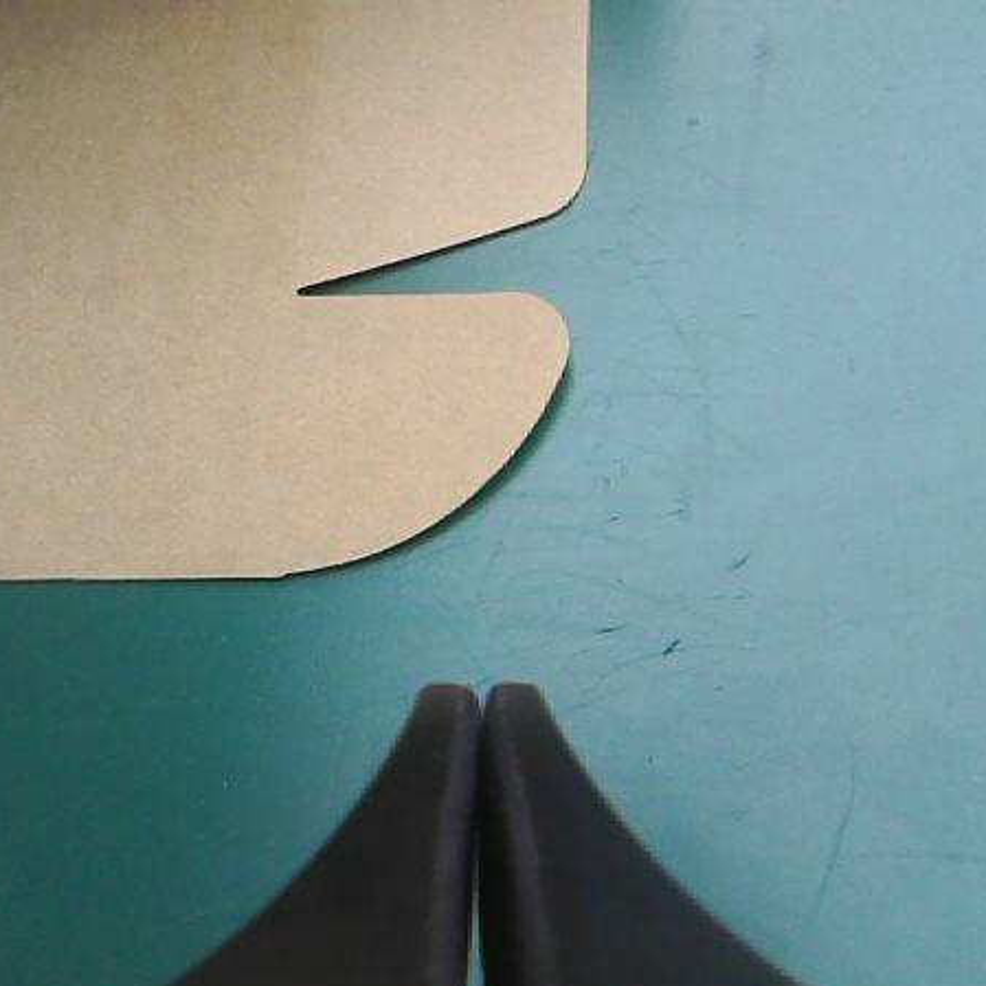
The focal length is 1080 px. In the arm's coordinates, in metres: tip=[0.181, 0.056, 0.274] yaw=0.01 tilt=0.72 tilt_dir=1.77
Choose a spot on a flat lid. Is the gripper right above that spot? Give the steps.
Flat lid: at (97, 288)
Where the gripper would land: (578, 825)
Gap right in the image ≈ -0.164 m
Gap up in the image ≈ 0.178 m
Image right, in the arm's axes = (cos(yaw), sin(yaw)) = (cos(0.01), sin(0.01)) = (1.000, 0.010)
Image up, in the arm's axes = (-sin(yaw), cos(yaw)) = (-0.010, 1.000)
Move = gap right × image right + gap up × image up = -0.164 × (1.000, 0.010) + 0.178 × (-0.010, 1.000) = (-0.166, 0.176) m
Goal = tip + move = (0.181, 0.056) + (-0.166, 0.176) = (0.015, 0.232) m
Distance to move = √((-0.166)² + 0.176²) = 0.242 m
Lined up (within 0.02 m)? 0.242 ≥ 0.02, so no
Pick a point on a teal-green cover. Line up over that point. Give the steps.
Teal-green cover: at (820, 440)
Where the gripper would land: (578, 825)
Gap right in the image ≈ 0.075 m
Gap up in the image ≈ 0.111 m
Image right, in the arm's axes = (cos(yaw), sin(yaw)) = (cos(0.01), sin(0.01)) = (1.000, 0.010)
Image up, in the arm's axes = (-sin(yaw), cos(yaw)) = (-0.010, 1.000)
Move = gap right × image right + gap up × image up = 0.075 × (1.000, 0.010) + 0.111 × (-0.010, 1.000) = (0.074, 0.112) m
Goal = tip + move = (0.181, 0.056) + (0.074, 0.112) = (0.255, 0.168) m
Distance to move = √(0.074² + 0.112²) = 0.134 m
Lined up before the move (within 0.02 m)? 0.134 ≥ 0.02, so no
